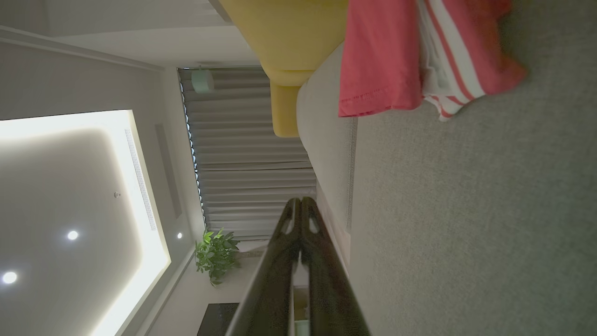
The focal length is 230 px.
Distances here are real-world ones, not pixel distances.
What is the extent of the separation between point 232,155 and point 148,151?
45.79 inches

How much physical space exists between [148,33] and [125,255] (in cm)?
229.4

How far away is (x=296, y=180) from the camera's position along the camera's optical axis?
3.923 metres

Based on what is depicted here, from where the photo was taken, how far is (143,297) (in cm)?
267.6

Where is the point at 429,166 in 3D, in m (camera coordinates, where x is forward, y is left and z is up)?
(0.178, -0.102, 0.016)

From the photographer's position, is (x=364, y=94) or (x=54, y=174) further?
(x=54, y=174)

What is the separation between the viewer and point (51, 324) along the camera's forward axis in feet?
5.536

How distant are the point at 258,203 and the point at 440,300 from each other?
3970 mm

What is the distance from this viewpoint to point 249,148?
371.3cm

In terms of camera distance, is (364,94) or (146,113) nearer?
(364,94)

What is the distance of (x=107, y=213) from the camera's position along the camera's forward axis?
7.594 ft

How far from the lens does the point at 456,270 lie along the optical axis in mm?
153

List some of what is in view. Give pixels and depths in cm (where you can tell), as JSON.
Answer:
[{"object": "plant", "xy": [216, 255], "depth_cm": 334.5}, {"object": "garment", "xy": [387, 56]}]

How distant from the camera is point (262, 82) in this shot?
338.8 centimetres

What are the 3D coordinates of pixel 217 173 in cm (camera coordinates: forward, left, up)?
(384.6, 136.9, 20.9)

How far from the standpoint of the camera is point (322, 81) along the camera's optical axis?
0.829m

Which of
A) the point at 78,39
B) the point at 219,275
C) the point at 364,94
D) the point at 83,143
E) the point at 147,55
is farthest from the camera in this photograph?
the point at 219,275

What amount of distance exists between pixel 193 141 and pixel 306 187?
1.980 meters
